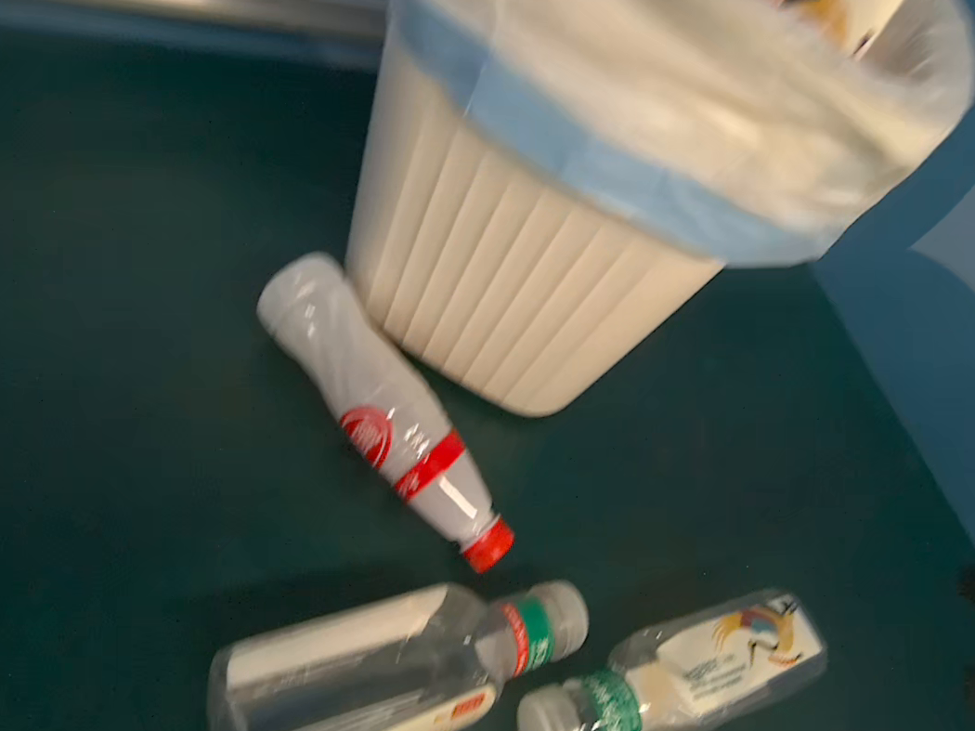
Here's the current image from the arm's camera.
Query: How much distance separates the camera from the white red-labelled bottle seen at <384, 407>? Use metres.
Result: The depth is 0.368 m.
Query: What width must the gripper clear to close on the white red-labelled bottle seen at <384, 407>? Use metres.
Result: That'd be about 0.055 m.
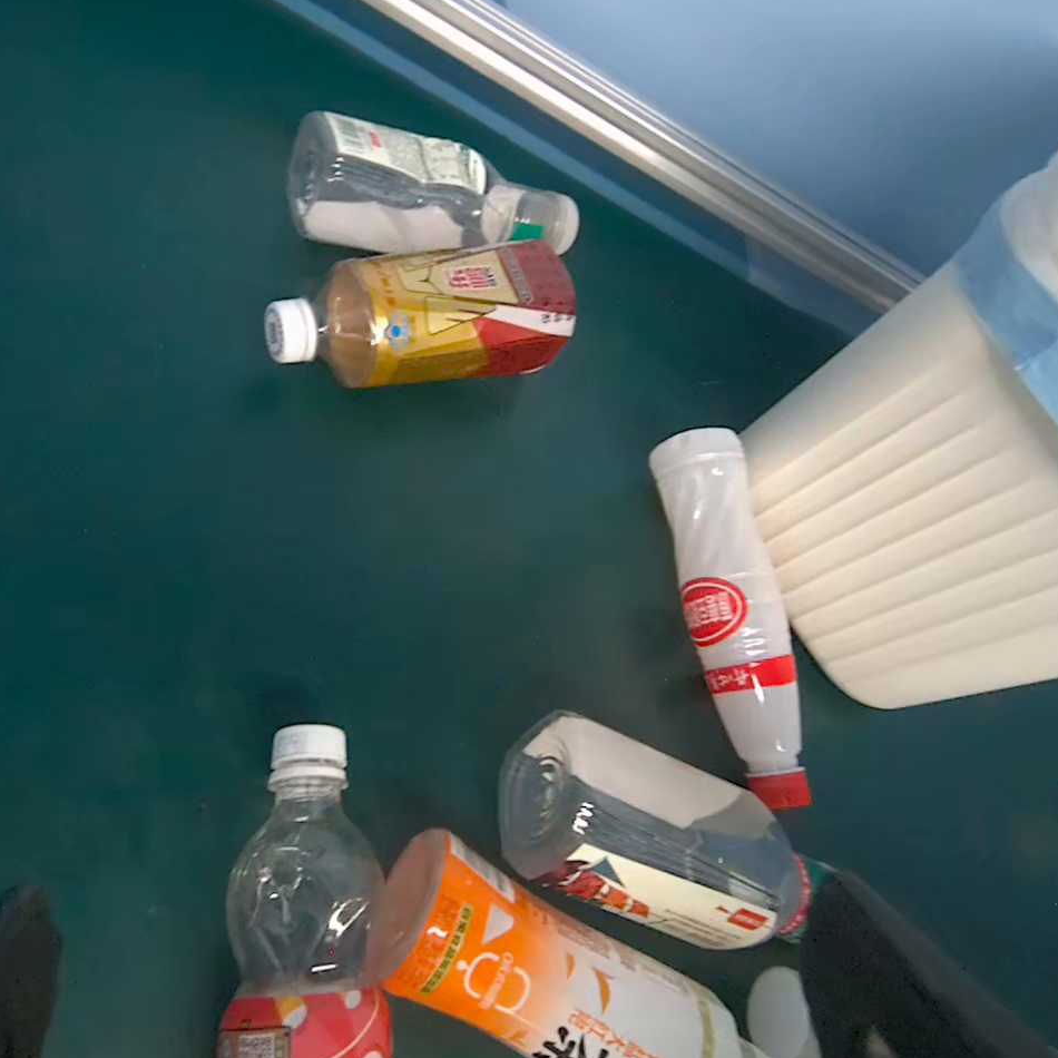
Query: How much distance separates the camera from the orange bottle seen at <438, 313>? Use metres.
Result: The depth is 0.397 m.
